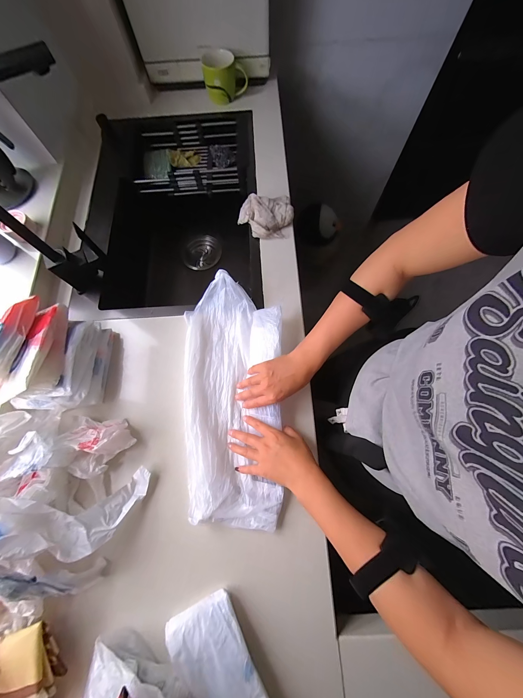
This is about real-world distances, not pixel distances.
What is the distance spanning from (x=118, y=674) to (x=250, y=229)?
2.675 ft

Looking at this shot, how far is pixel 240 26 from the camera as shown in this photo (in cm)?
76.9

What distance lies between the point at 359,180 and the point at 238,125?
0.968m

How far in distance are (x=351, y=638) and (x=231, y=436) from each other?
360 millimetres

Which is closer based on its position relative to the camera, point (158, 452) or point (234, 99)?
point (158, 452)

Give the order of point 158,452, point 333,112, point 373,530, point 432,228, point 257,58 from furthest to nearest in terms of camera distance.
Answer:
point 333,112 > point 257,58 > point 158,452 > point 373,530 > point 432,228

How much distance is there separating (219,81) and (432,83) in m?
0.988

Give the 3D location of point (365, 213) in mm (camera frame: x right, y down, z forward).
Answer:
(698, -912, 1708)

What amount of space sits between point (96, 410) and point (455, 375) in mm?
586

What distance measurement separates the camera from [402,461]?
0.945 feet

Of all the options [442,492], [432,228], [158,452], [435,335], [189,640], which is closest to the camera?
[442,492]

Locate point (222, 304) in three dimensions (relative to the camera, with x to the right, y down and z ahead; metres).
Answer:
(-0.086, -0.098, 0.556)

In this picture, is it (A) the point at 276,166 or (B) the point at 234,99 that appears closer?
(B) the point at 234,99

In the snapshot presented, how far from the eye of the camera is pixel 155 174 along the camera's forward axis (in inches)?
31.68

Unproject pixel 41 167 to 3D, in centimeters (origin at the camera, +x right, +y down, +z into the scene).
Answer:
(-57.6, -47.5, 66.6)

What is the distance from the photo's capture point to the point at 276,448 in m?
0.412

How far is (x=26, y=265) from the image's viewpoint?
0.605 m

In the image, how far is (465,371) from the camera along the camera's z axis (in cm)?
20.4

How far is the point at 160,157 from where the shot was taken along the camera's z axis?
83.2cm

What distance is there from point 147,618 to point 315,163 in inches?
69.89

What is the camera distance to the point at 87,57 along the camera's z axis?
75.9 centimetres

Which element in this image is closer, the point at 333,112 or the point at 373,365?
the point at 373,365

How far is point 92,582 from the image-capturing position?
41.2cm
